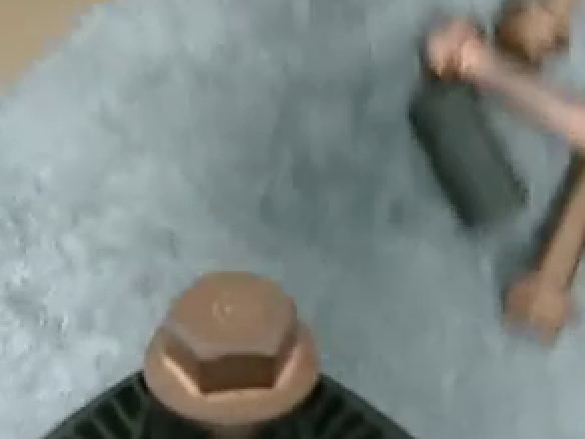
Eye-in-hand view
- camera range to the bolt at <226, 350>: 0.113 m
- distance camera to the point at <32, 4>: 0.222 m
- the point at <32, 4> to the bolt at <226, 350> dist: 0.140 m
